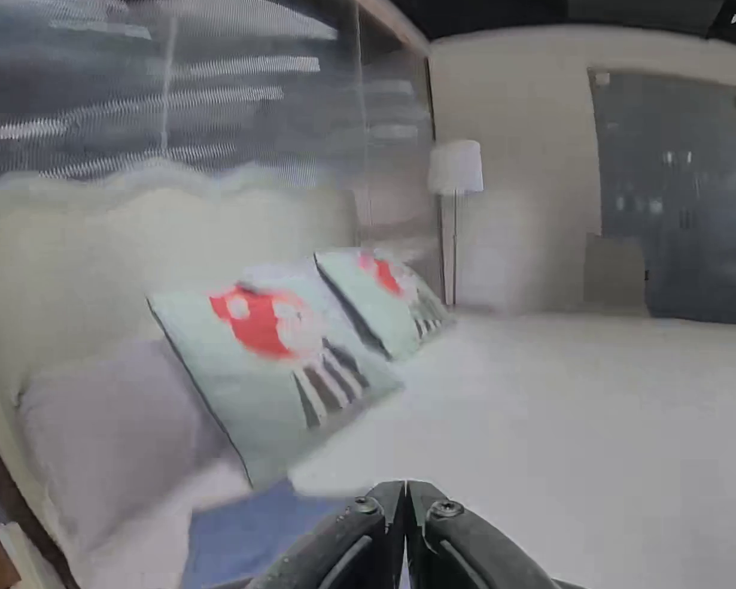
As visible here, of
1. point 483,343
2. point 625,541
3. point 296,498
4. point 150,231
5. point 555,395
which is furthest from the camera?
point 483,343

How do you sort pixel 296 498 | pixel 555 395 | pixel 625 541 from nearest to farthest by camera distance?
pixel 625 541
pixel 296 498
pixel 555 395

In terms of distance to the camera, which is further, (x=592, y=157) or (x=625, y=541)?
(x=592, y=157)

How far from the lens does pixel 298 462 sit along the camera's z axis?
51.0cm

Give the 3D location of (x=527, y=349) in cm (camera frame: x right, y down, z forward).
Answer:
(46.3, 15.3, 90.6)

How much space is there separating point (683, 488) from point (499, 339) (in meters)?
0.75

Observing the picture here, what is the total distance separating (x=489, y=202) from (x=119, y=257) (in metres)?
2.64

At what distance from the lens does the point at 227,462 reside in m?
0.53

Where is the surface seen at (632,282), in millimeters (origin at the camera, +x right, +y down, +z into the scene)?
(1470, -120, 1527)

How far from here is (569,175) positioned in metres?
2.32

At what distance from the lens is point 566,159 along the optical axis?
2302 millimetres

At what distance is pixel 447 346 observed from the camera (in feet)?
3.31

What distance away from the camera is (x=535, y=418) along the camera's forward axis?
21.77 inches

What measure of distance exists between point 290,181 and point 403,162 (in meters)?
1.19

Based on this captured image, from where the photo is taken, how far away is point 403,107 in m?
2.31

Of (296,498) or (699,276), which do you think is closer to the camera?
(296,498)

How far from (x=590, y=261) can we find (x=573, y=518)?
1804 mm

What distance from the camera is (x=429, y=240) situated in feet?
8.46

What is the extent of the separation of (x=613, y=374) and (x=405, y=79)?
100.63 inches

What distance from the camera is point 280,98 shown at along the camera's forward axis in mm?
1260

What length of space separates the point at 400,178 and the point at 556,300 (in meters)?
1.60

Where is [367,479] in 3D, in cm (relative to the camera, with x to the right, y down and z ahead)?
(-0.6, 27.5, 46.0)

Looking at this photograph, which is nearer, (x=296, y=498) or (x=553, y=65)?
(x=296, y=498)
